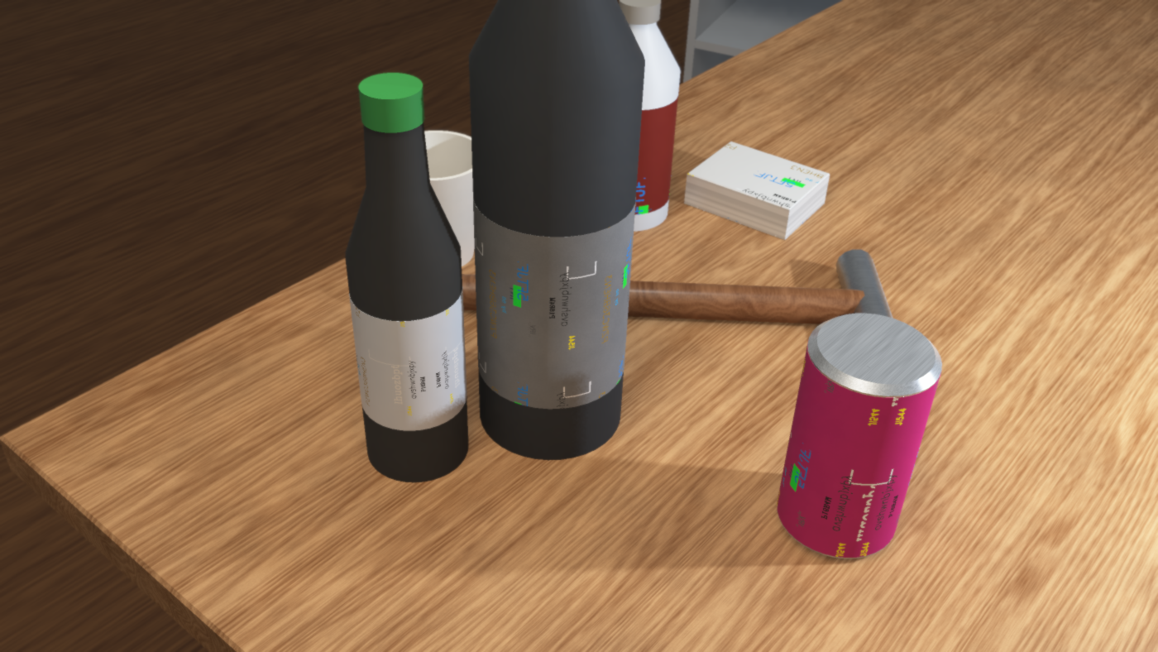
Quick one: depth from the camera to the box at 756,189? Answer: approx. 34.1 inches
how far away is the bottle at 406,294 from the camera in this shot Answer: approx. 21.9 inches
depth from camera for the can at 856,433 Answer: approx. 21.3 inches
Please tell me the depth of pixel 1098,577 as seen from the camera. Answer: approx. 23.4 inches
